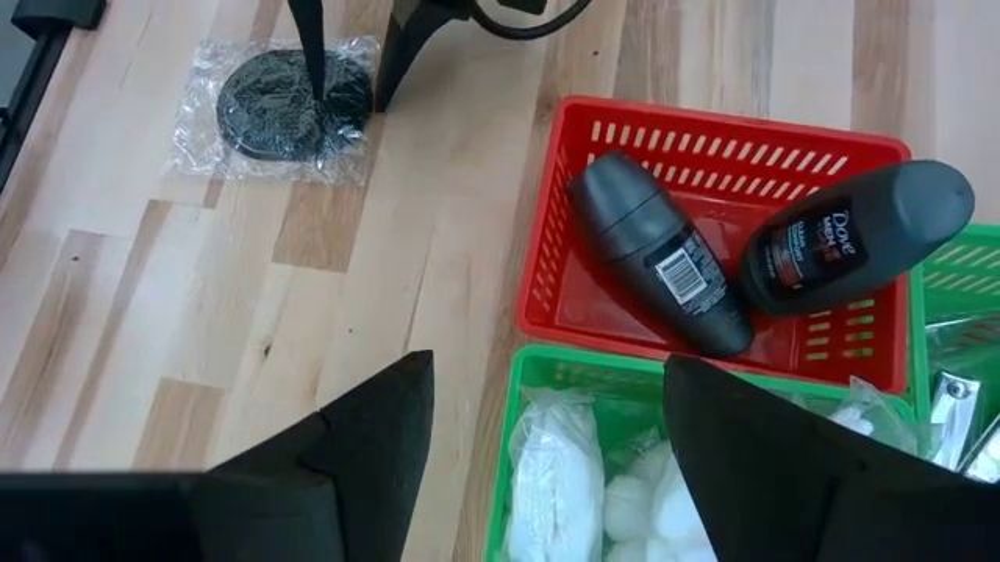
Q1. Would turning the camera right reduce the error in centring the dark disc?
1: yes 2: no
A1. 2

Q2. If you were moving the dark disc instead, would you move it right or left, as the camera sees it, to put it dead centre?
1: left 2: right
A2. 2

